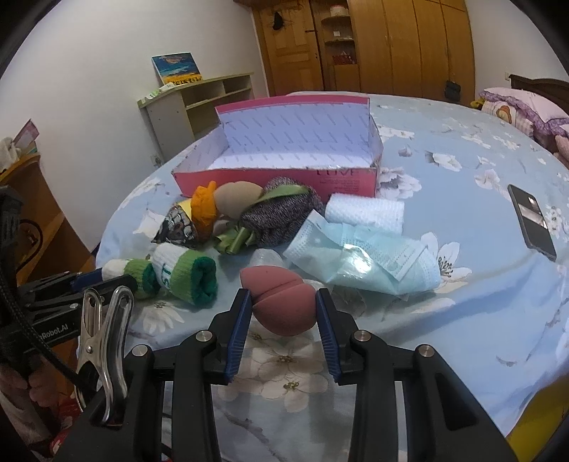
10 cm — is the surface at (183, 300) closer than that to the camera?

no

Where along the depth axis is the surface at (289, 311), counting from the camera? I need it in cm. Roughly is fine. Reply in plain English.

The surface at (289, 311) lies at roughly 11 cm from the camera.

Estimate the distance from the camera to the surface at (360, 340). I need it in cm. Roughly is fine. Reply in plain English.

From the look of it, the surface at (360, 340) is 7 cm from the camera.

How far off is the surface at (289, 311) from the surface at (244, 235)? I need it in cm. Roughly is fine. Reply in plain English.

The surface at (244, 235) and the surface at (289, 311) are 10 cm apart.

Estimate how far from the lens the surface at (244, 235) is. I need it in cm. Roughly is fine. Reply in plain English.

The surface at (244, 235) lies at roughly 19 cm from the camera.

I'm checking: the surface at (423, 274) further than 30 cm from the camera?

no

